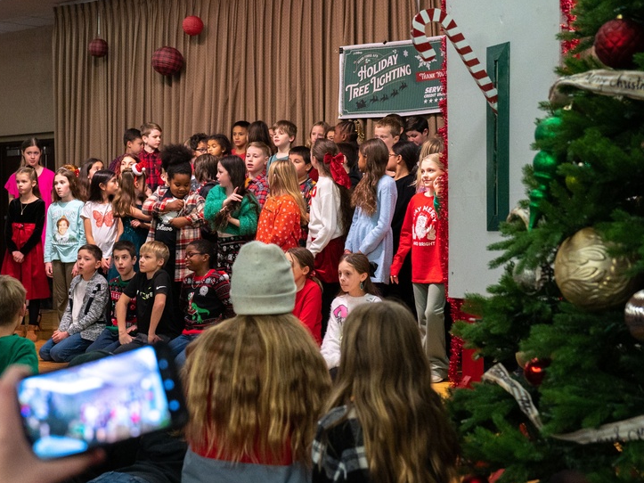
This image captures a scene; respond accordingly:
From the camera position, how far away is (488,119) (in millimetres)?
3888

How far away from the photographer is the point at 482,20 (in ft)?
12.9

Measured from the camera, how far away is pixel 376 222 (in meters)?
5.88

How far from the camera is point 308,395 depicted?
2757 mm

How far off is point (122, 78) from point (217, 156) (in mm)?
3884

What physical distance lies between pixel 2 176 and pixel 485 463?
1202 cm

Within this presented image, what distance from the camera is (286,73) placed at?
9.12 metres

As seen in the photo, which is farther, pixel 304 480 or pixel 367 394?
pixel 304 480

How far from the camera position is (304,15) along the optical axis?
8999mm

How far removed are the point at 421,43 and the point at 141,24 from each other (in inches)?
245

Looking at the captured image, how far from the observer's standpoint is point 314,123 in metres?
8.88

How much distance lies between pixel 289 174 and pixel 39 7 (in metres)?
6.81

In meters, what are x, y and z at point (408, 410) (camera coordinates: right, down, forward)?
(0.21, 0.41, 2.21)

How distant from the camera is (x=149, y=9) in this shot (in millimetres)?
10339

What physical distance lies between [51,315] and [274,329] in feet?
24.4

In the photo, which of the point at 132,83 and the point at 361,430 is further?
the point at 132,83

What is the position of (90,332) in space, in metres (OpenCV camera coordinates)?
(-1.65, 0.65, 6.58)

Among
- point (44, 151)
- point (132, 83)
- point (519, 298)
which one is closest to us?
point (519, 298)

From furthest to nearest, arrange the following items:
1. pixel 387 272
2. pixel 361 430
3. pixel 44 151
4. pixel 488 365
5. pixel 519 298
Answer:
pixel 44 151, pixel 387 272, pixel 488 365, pixel 519 298, pixel 361 430

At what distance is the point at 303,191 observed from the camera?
6.52 metres

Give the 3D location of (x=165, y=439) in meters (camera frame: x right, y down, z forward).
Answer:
(-0.60, 0.76, 3.54)

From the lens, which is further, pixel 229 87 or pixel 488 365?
pixel 229 87

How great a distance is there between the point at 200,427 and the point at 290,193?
3279mm
